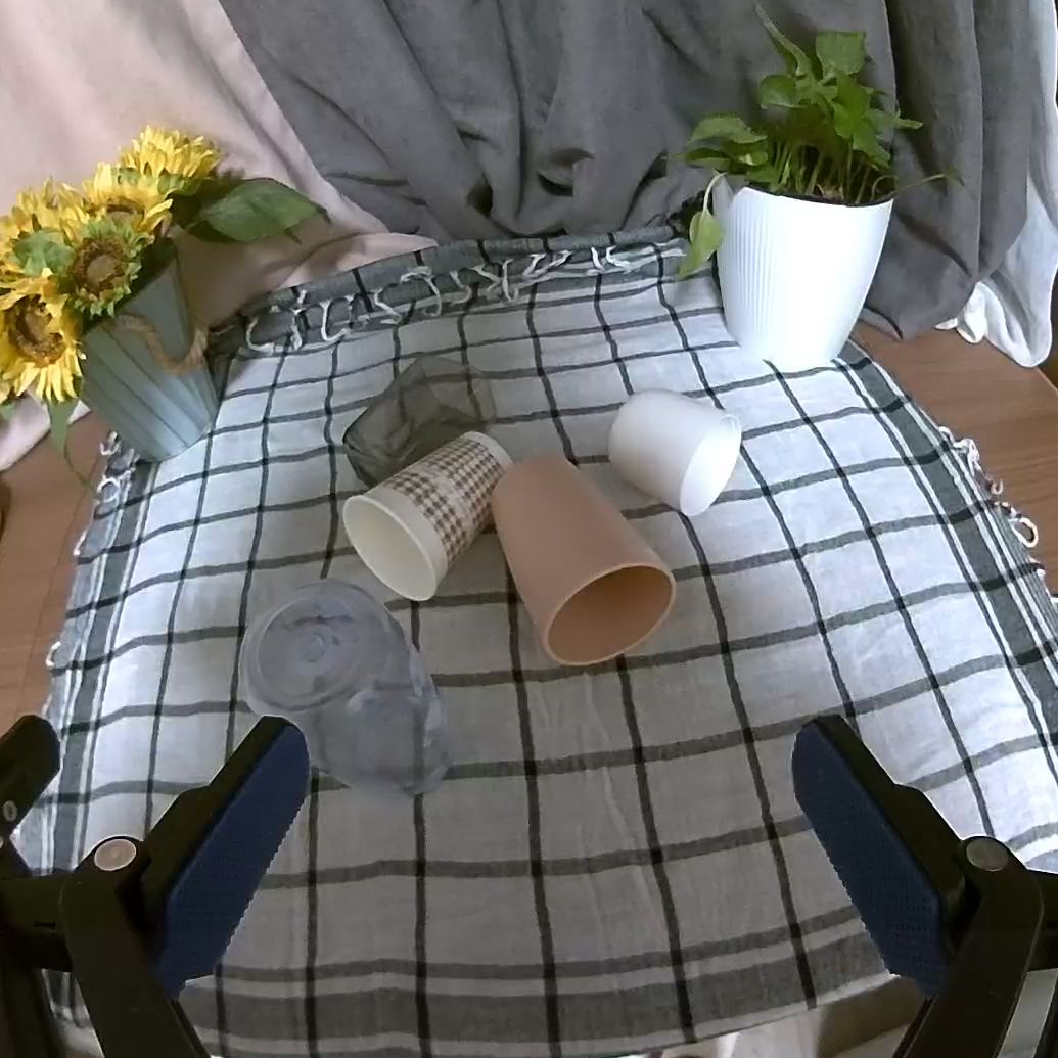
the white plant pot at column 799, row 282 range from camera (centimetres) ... 41
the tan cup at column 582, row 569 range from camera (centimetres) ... 30
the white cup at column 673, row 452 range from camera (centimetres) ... 36
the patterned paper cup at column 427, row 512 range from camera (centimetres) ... 34
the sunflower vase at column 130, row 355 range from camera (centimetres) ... 40
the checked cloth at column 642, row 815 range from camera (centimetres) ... 29
